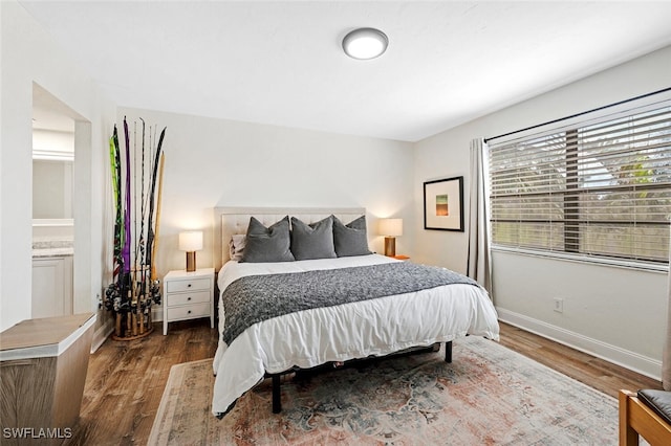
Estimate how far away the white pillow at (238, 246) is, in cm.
345.3
